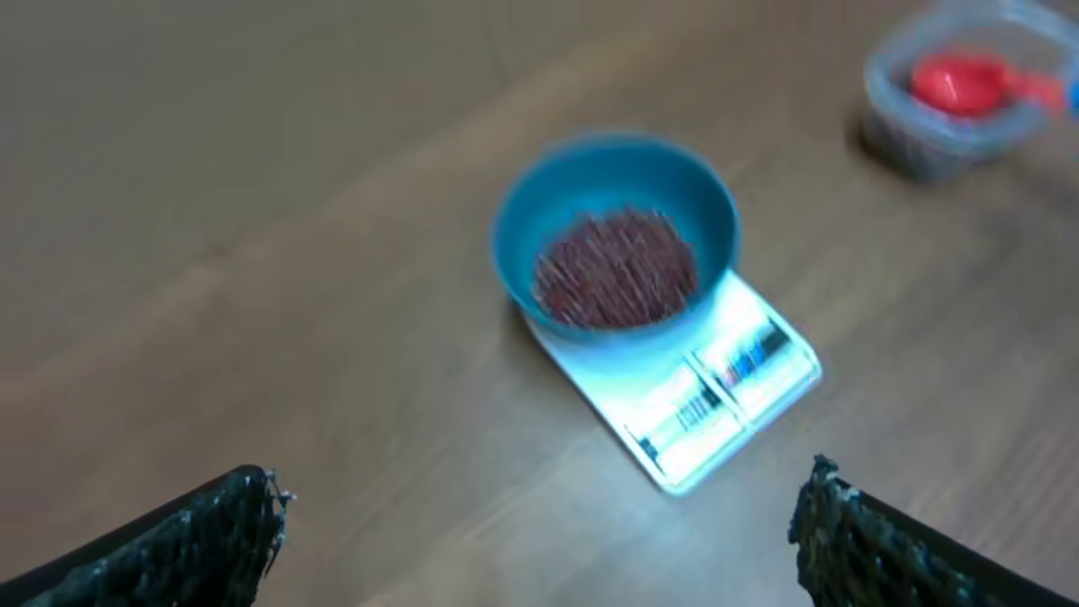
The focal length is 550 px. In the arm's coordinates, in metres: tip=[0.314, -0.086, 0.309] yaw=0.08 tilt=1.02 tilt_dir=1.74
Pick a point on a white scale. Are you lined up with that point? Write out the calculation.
White scale: at (687, 386)
Going straight down, the gripper lands at: (603, 604)
Offset right in the image ≈ 0.070 m
Offset up in the image ≈ 0.142 m
Image right, in the arm's axes = (cos(yaw), sin(yaw)) = (cos(0.08), sin(0.08)) = (0.997, 0.080)
Image up, in the arm's axes = (-sin(yaw), cos(yaw)) = (-0.080, 0.997)
Move = offset right × image right + offset up × image up = 0.070 × (0.997, 0.080) + 0.142 × (-0.080, 0.997) = (0.058, 0.147) m
Goal = tip + move = (0.314, -0.086) + (0.058, 0.147) = (0.372, 0.061) m
Distance to move = √(0.058² + 0.147²) = 0.158 m
Lined up (within 0.02 m)? 0.158 ≥ 0.02, so no
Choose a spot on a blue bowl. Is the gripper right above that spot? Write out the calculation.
Blue bowl: at (604, 174)
Going straight down, the gripper lands at: (603, 604)
Offset right in the image ≈ 0.020 m
Offset up in the image ≈ 0.298 m
Image right, in the arm's axes = (cos(yaw), sin(yaw)) = (cos(0.08), sin(0.08)) = (0.997, 0.080)
Image up, in the arm's axes = (-sin(yaw), cos(yaw)) = (-0.080, 0.997)
Move = offset right × image right + offset up × image up = 0.020 × (0.997, 0.080) + 0.298 × (-0.080, 0.997) = (-0.004, 0.299) m
Goal = tip + move = (0.314, -0.086) + (-0.004, 0.299) = (0.310, 0.213) m
Distance to move = √((-0.004)² + 0.299²) = 0.299 m
Lined up (within 0.02 m)? 0.299 ≥ 0.02, so no
